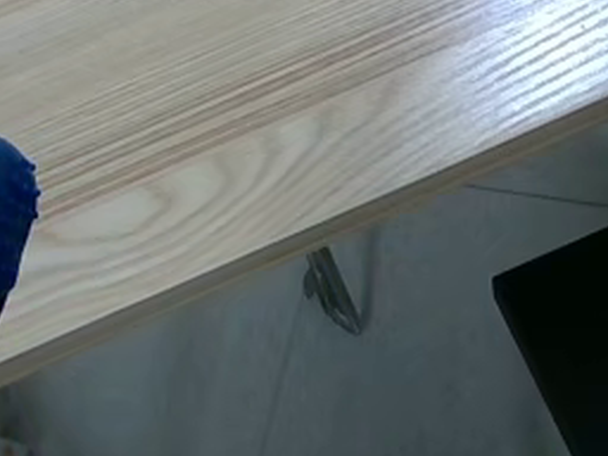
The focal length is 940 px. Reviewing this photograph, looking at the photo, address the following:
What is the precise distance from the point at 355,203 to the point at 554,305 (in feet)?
0.826

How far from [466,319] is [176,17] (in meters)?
0.746

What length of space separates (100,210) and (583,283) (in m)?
0.290

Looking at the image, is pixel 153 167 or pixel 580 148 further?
pixel 580 148

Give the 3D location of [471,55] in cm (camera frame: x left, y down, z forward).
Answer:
(-5.1, -5.2, 27.9)

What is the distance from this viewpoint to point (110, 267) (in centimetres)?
27.8

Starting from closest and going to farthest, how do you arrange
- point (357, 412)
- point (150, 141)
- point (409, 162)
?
point (409, 162)
point (150, 141)
point (357, 412)

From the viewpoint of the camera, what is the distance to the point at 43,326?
0.275 meters

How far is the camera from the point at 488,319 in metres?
0.999

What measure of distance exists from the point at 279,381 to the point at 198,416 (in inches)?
3.72

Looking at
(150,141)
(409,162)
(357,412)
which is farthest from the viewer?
(357,412)

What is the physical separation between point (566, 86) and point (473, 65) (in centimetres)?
2.8

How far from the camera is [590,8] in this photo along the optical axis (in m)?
0.277

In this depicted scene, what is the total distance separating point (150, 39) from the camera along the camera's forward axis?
30.6 cm

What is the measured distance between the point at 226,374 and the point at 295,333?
0.086 metres

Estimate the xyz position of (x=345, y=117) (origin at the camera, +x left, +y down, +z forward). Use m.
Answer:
(-0.013, -0.034, 0.280)

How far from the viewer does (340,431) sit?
0.989m

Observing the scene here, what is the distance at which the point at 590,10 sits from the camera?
10.90 inches

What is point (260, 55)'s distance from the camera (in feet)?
0.967

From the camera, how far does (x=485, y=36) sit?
0.281 meters

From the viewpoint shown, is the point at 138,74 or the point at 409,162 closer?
the point at 409,162

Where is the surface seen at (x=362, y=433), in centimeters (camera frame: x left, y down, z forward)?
(-6.0, 20.9, 98.3)

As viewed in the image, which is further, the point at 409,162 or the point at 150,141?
the point at 150,141
